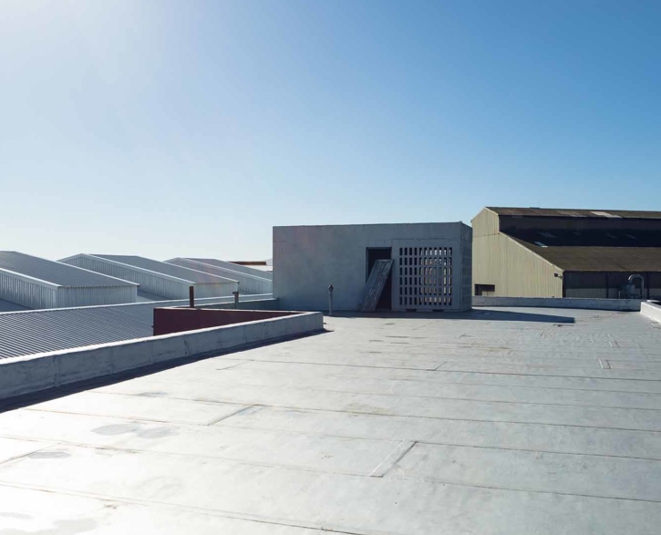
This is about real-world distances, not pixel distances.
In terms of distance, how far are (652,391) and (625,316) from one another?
17.7 m

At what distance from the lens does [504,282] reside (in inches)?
1951

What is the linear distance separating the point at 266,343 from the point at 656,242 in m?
48.2

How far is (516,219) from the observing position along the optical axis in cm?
5241

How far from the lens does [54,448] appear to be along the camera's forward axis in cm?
610

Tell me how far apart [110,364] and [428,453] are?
20.3 ft

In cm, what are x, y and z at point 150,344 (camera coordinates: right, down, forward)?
(-324, 138, 1147)

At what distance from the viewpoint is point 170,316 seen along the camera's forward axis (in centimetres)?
2153

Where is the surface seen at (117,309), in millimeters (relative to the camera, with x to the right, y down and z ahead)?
(-10413, 2048, 30986)

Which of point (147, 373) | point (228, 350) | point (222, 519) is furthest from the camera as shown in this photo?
point (228, 350)

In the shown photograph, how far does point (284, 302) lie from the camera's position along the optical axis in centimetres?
2817

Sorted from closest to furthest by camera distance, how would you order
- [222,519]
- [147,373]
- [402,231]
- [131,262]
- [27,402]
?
[222,519]
[27,402]
[147,373]
[402,231]
[131,262]

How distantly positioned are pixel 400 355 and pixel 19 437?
8082 mm

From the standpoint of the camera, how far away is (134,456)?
19.3 ft

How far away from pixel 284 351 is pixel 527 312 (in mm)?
16943

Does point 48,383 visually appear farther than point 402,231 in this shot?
No

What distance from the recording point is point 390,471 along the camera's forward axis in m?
5.53

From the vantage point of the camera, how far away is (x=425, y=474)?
546cm

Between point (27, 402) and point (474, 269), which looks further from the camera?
point (474, 269)

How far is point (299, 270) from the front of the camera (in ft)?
91.8

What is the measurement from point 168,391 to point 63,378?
1660 millimetres

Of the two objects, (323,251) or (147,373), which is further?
(323,251)

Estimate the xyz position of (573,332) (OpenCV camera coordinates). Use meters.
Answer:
(7.05, 1.88, 18.64)
